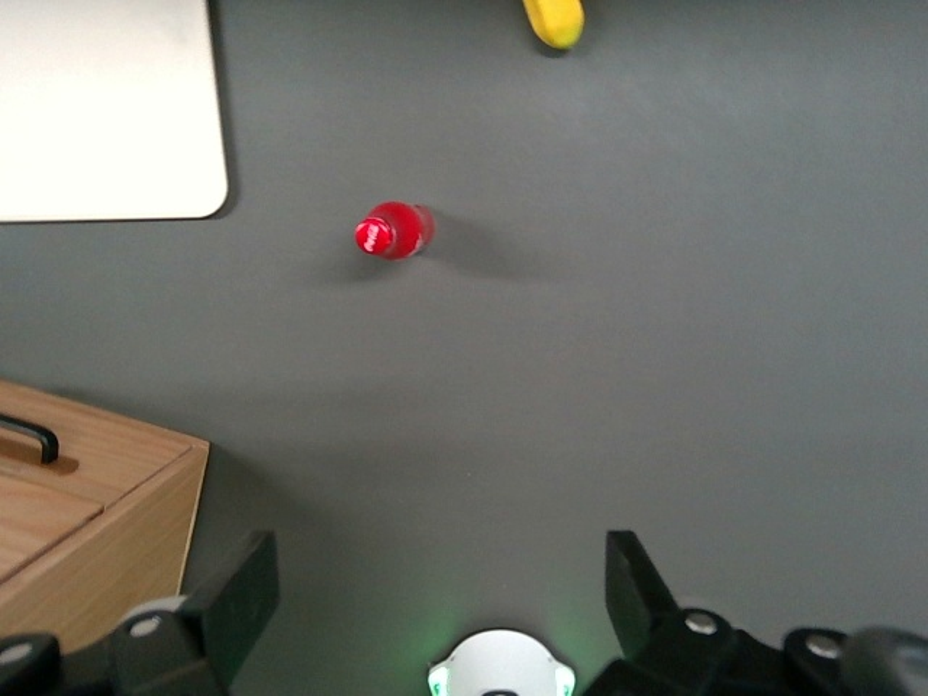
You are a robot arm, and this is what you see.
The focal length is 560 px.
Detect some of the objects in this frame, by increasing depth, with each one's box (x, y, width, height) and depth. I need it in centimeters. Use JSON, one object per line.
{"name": "red bottle", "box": [355, 202, 80, 58], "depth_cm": 42.8}
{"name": "wooden drawer cabinet", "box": [0, 380, 209, 271], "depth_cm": 48.8}
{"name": "white device", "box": [0, 0, 228, 222], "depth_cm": 57.9}

